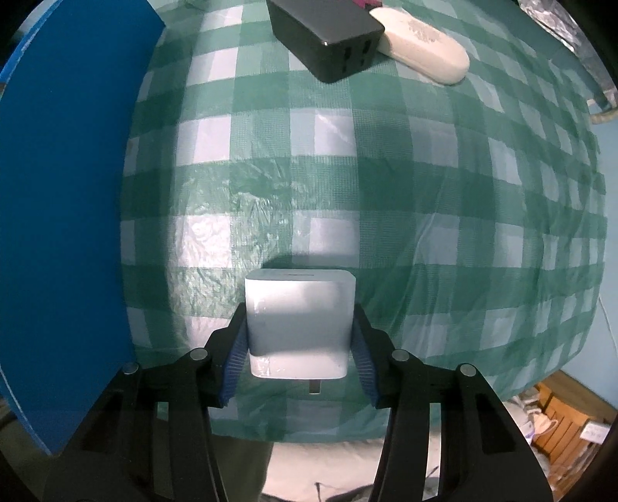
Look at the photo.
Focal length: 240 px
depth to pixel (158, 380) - 63 mm.
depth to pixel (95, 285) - 103 mm.
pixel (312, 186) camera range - 121 mm.
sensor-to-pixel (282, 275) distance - 108 mm.
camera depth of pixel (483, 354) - 123 mm.
